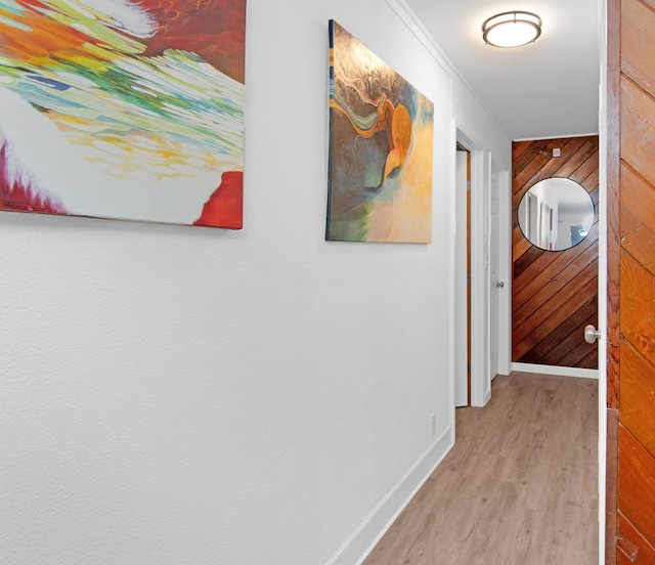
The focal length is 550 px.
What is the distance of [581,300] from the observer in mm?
5289

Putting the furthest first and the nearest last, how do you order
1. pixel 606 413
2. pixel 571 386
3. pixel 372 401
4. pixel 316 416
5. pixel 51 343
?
1. pixel 571 386
2. pixel 372 401
3. pixel 316 416
4. pixel 606 413
5. pixel 51 343

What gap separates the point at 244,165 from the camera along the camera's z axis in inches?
57.3

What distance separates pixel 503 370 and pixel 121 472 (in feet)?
16.0

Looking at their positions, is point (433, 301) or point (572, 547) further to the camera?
point (433, 301)

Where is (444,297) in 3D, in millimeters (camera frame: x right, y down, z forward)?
(715, 91, 3381)

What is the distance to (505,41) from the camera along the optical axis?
9.36 ft

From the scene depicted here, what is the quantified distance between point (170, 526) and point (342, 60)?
5.12 feet

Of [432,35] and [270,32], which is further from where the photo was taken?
[432,35]

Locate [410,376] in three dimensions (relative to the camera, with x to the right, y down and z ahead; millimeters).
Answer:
(417, 468, 2770)

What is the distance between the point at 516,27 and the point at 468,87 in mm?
1068

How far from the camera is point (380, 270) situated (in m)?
2.40

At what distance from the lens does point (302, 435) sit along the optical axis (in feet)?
5.93

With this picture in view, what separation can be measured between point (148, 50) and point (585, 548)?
96.2 inches

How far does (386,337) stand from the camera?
2.46 meters

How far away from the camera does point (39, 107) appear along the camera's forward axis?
3.06ft

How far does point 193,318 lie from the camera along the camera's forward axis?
1338 millimetres

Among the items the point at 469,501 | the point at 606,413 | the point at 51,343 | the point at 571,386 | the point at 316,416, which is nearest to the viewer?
the point at 51,343

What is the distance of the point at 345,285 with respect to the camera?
208 centimetres

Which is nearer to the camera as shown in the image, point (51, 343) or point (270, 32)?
point (51, 343)

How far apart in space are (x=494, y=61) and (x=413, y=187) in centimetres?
123

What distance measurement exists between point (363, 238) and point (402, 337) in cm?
69

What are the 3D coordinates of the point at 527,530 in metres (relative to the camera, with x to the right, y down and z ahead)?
(0.89, 1.10, 2.46)
